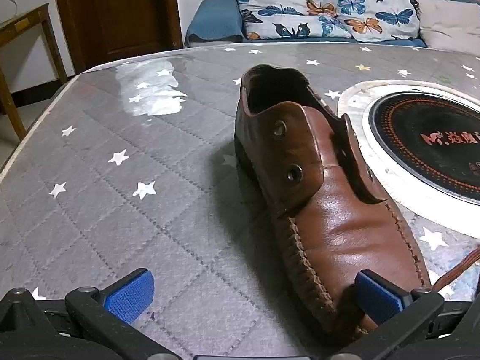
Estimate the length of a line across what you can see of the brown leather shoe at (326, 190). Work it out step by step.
True size: about 7.0 cm
Edges: (271, 221), (368, 167)
Apparent size = sqrt((368 - 271)^2 + (221 - 167)^2) = 111 px
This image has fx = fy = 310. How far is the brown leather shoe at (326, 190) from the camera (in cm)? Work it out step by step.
Distance from the camera = focal length * true size / apparent size = 310 * 7.0 / 111 = 19.5 cm
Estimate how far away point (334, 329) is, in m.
0.153
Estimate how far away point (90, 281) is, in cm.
21.3
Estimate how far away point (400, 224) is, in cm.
19.4
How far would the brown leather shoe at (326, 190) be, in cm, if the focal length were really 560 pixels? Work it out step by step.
Distance from the camera = focal length * true size / apparent size = 560 * 7.0 / 111 = 35.3 cm
